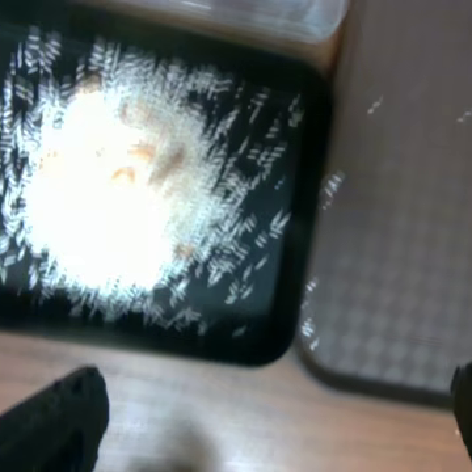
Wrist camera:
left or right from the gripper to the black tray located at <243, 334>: left
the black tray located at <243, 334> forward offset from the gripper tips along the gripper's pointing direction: 0.148 m
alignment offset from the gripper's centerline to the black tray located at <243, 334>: 0.022 m to the left, then 0.106 m down
